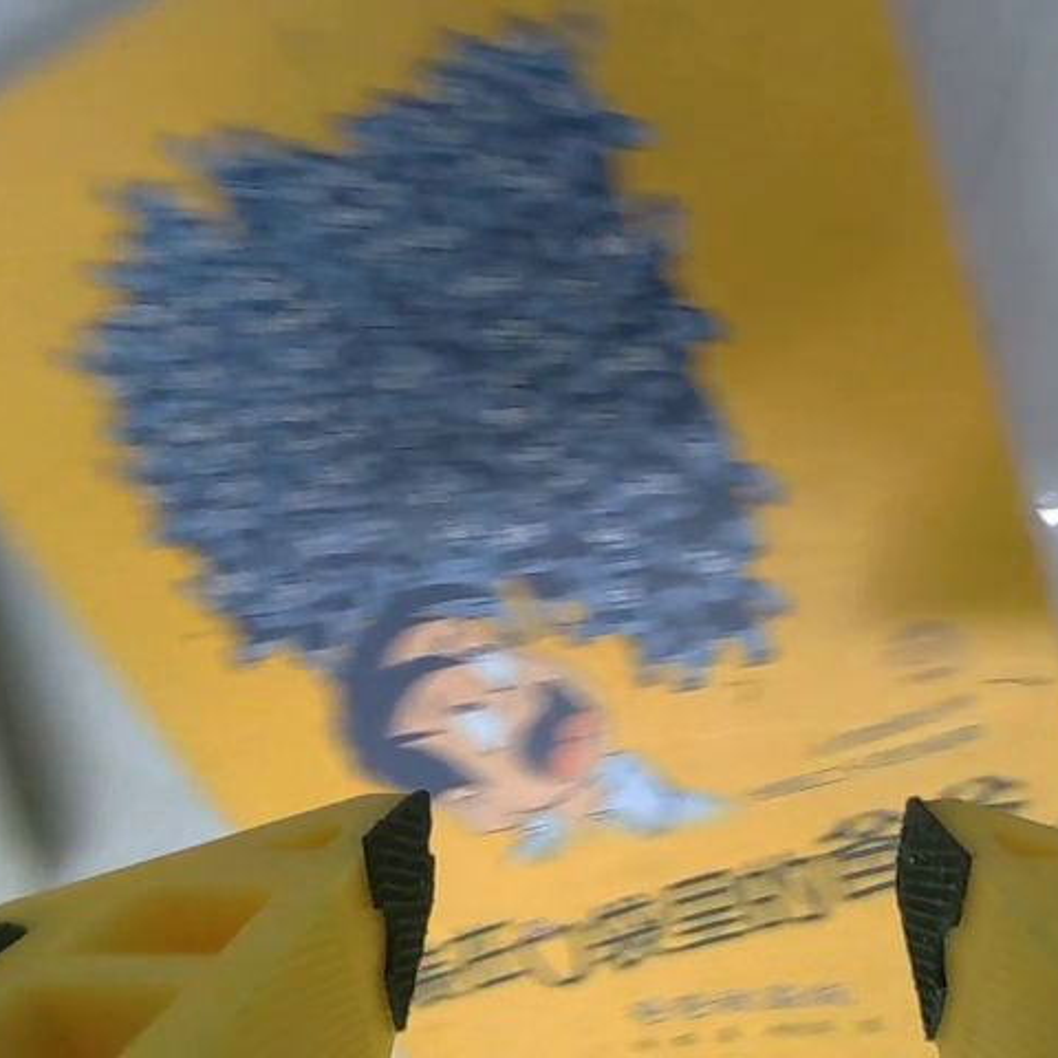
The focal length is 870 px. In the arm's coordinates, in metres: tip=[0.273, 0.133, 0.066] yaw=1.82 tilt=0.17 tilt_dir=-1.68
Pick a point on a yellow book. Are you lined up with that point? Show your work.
Yellow book: at (494, 483)
Going straight down, the gripper lands at: (702, 674)
Gap right in the picture ≈ -0.029 m
Gap up in the picture ≈ 0.028 m
Picture right, in the arm's axes = (cos(yaw), sin(yaw)) = (cos(1.82), sin(1.82)) = (-0.247, 0.969)
Picture up, in the arm's axes = (-sin(yaw), cos(yaw)) = (-0.969, -0.247)
Move = gap right × picture right + gap up × picture up = -0.029 × (-0.247, 0.969) + 0.028 × (-0.969, -0.247) = (-0.020, -0.035) m
Target = tip + move = (0.273, 0.133) + (-0.020, -0.035) = (0.253, 0.098) m
Length of the move = √((-0.020)² + (-0.035)²) = 0.040 m
Lined up (within 0.02 m)? 0.040 ≥ 0.02, so no
